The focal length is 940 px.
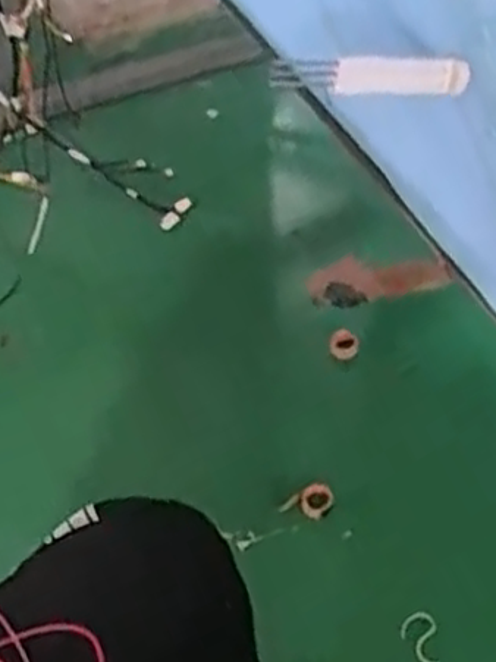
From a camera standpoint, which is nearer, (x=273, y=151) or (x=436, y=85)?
(x=436, y=85)

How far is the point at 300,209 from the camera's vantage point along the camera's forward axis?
1.47 m

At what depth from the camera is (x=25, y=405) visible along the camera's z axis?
4.600 feet

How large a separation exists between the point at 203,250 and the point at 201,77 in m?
0.44

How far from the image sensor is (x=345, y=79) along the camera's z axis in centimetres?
55.8

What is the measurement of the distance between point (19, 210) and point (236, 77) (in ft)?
1.69

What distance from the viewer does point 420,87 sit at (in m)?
0.58

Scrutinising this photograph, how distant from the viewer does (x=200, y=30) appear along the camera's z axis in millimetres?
1764

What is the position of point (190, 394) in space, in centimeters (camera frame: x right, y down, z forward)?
(-8.4, 9.3, 139.6)

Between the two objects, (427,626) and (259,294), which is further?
(259,294)

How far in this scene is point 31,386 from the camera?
140.4cm

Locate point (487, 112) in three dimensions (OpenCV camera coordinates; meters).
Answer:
(0.151, -0.138, 0.583)

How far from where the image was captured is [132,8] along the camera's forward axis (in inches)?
71.20

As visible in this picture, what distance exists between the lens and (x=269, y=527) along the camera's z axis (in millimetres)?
1162

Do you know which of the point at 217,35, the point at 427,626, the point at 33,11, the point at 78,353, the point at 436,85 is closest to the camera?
the point at 436,85

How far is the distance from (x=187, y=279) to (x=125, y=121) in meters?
0.37

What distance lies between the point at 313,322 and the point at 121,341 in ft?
0.94

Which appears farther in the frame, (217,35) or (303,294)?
(217,35)

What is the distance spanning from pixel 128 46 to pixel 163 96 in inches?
6.85

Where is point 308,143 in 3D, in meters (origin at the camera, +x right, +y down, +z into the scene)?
(0.100, -0.305, 1.527)

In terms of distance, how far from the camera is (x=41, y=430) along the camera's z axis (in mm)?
1398

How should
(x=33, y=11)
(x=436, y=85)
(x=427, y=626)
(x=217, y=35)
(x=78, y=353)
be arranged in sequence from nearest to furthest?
(x=436, y=85) < (x=427, y=626) < (x=33, y=11) < (x=78, y=353) < (x=217, y=35)

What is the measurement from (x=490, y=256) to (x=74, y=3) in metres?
1.35
